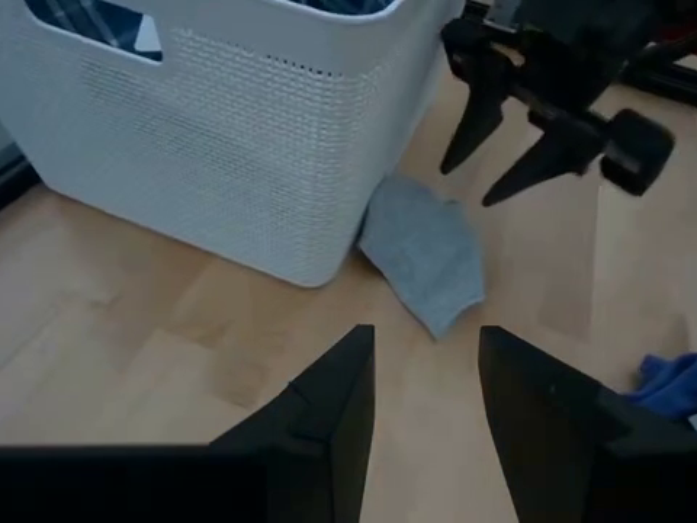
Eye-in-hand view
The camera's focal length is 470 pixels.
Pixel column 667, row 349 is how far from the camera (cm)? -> Roughly 36.5 cm from the viewpoint.
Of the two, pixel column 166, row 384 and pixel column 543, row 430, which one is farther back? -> Pixel column 166, row 384 is deeper.
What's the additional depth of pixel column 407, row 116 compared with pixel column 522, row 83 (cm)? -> Just about 6.3 cm.
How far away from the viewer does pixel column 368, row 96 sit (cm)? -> Looks like 23.0 cm.
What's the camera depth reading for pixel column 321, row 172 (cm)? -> The depth is 26.6 cm.
